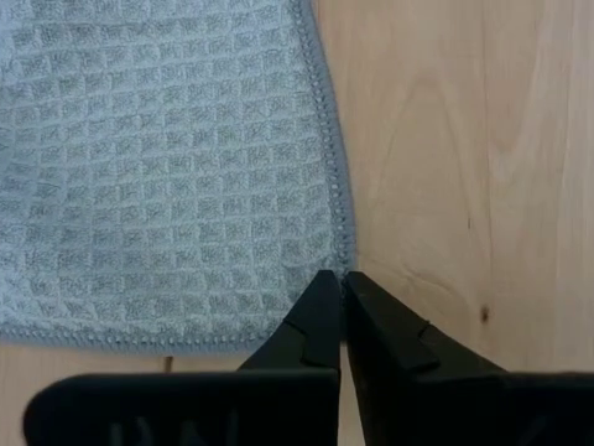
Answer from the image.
**Question:** What's the range from the camera to the spot at pixel (x=69, y=48) (centimeters)?
**Answer:** 12.1 centimeters.

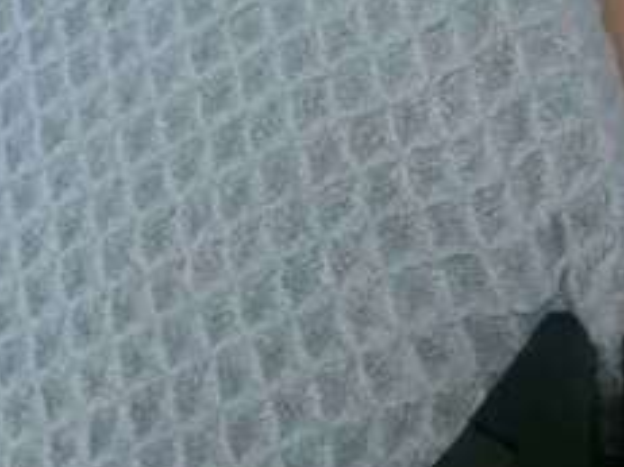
**Question:** What's the range from the camera to the spot at pixel (x=363, y=157) (centimeters)?
**Answer:** 10.5 centimeters.

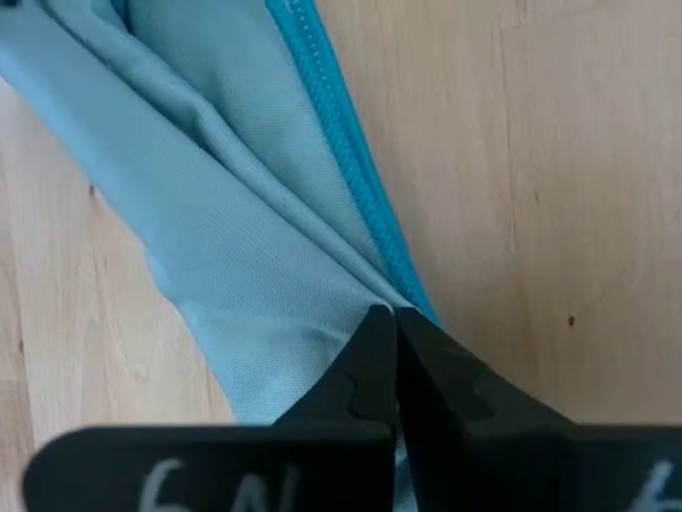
**Question:** What's the range from the camera to the spot at pixel (x=283, y=243) (centimeters)?
**Answer:** 12.1 centimeters.

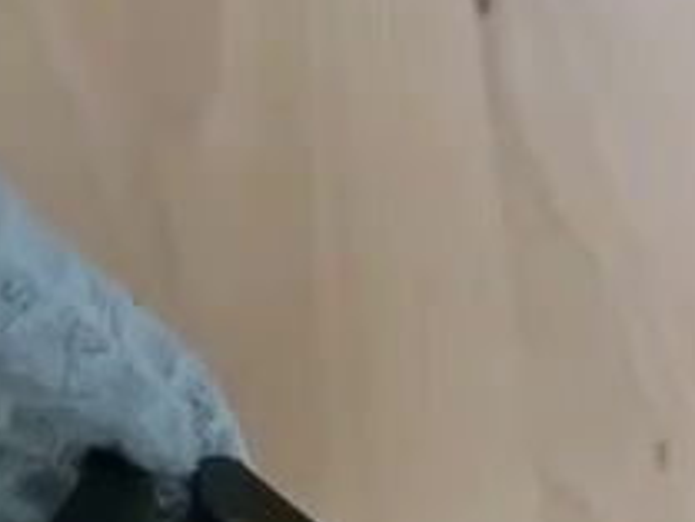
**Question:** What's the range from the camera to the spot at pixel (x=583, y=121) (centimeters)?
**Answer:** 16.3 centimeters.

